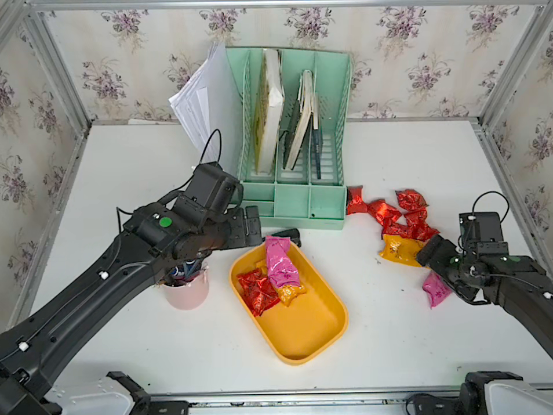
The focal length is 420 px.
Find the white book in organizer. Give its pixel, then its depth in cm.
(271, 93), 90.9 cm
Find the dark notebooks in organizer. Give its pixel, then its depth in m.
(304, 119), 0.978 m
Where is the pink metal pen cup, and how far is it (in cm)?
(186, 293), 88.3 cm
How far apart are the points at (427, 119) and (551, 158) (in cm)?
34.9
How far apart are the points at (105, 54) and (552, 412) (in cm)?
113.3
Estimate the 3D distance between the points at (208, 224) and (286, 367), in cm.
37.1
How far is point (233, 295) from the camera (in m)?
0.847
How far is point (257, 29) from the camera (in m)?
1.065
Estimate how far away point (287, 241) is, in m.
0.896
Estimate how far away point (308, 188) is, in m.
0.978
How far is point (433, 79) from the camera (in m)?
1.192
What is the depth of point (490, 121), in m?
1.257
